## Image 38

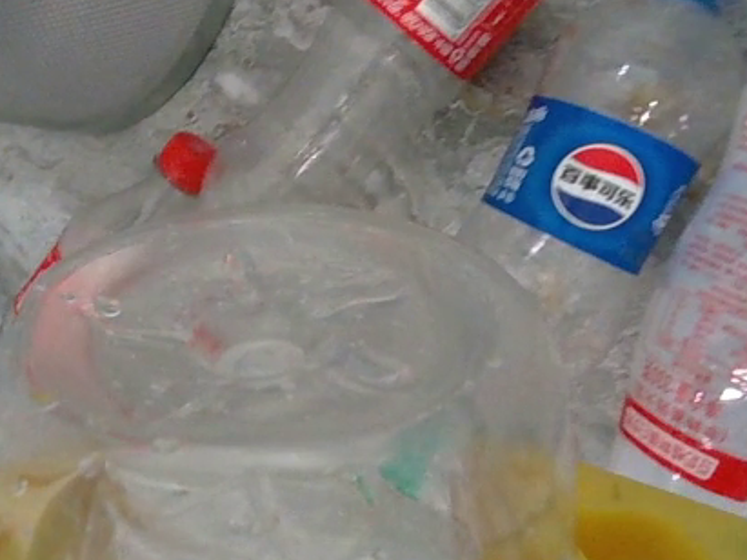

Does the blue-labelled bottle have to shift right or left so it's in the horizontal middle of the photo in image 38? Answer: left
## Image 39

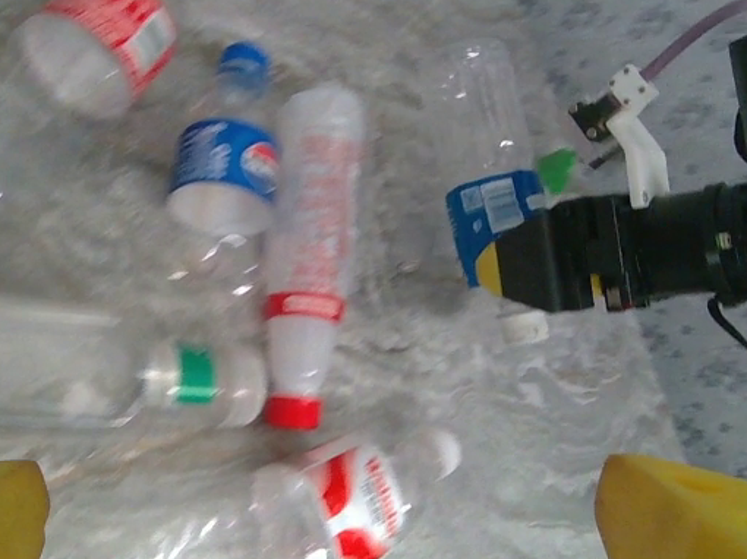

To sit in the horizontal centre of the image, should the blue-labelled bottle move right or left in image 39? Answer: right
